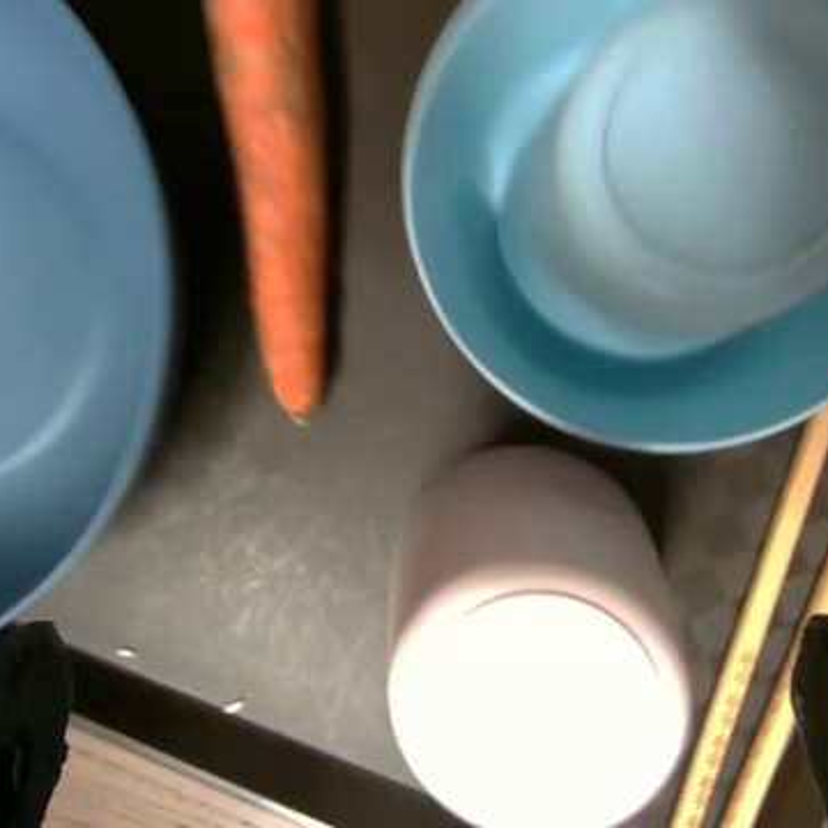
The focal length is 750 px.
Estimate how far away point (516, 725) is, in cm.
13.7
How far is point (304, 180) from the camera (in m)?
0.20
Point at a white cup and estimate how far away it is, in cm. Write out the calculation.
Position in the image: (541, 691)
Edge pixels: (394, 638), (681, 638)
Size in the image = 681 - 394 = 287 px
Actual size: about 5.4 cm
Depth = focal length * actual size / size in the image = 750 * 5.4 / 287 = 14.1 cm
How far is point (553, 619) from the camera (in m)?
0.14
